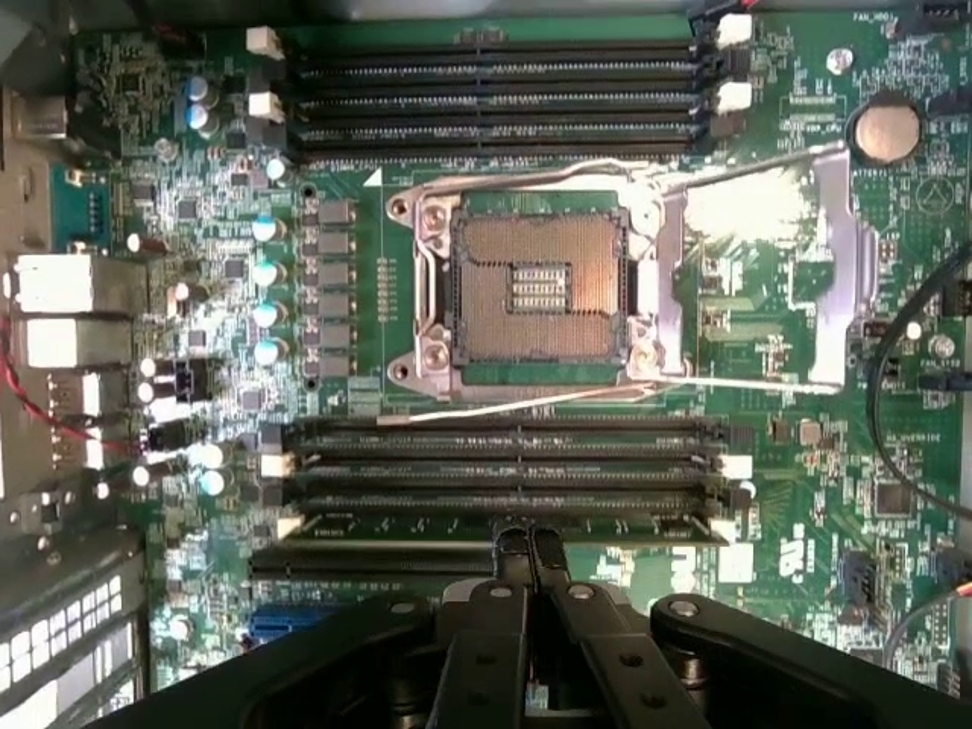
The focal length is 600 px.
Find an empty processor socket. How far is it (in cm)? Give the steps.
Location: (524, 289)
Edges: (453, 289), (624, 287)
Apparent span = √((624 - 453)² + (289 - 287)²) = 171 px
Physical span ≈ 5.7 cm
Distance = focal length · physical span / apparent span = 600 · 5.7 / 171 = 20.0 cm
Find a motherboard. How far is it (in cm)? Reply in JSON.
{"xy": [805, 454], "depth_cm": 20.2}
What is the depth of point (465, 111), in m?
0.20
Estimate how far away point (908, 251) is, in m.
0.20
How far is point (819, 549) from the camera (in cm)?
20.4
